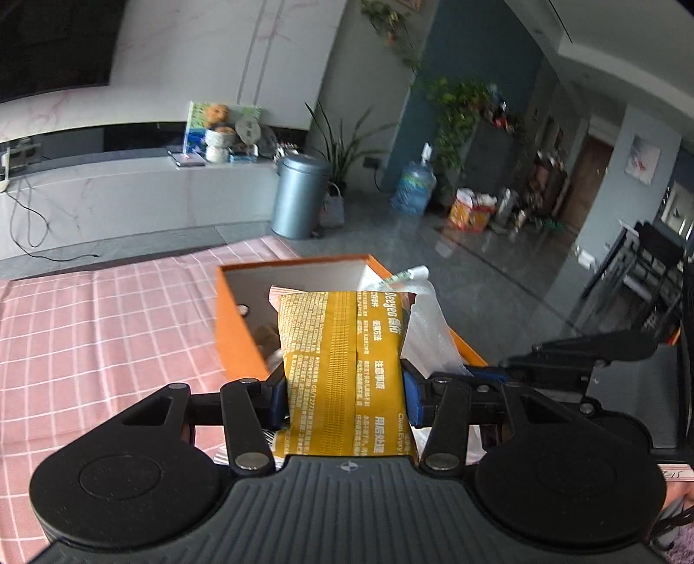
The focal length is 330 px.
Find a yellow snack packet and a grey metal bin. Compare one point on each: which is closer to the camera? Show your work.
Yellow snack packet: at (341, 339), depth ≈ 12.9 cm
Grey metal bin: at (304, 175), depth ≈ 143.6 cm
Depths: 12.9 < 143.6
Closer to the camera: yellow snack packet
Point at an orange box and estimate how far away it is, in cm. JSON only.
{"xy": [247, 283], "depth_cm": 32.2}
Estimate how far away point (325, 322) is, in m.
0.136
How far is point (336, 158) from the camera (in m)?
1.805
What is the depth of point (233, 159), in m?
1.450
